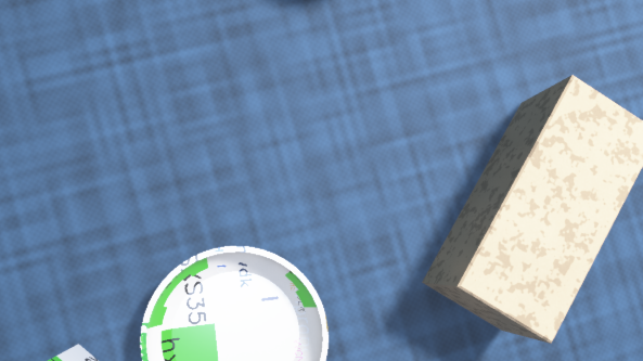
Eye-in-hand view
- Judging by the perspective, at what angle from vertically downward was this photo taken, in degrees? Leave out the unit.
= 13
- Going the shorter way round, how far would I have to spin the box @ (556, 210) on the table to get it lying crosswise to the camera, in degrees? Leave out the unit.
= 60
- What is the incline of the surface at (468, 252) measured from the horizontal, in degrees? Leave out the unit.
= 90
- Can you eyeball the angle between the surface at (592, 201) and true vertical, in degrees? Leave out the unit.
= 90
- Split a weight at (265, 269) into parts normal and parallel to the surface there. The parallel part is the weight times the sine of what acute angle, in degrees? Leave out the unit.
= 46
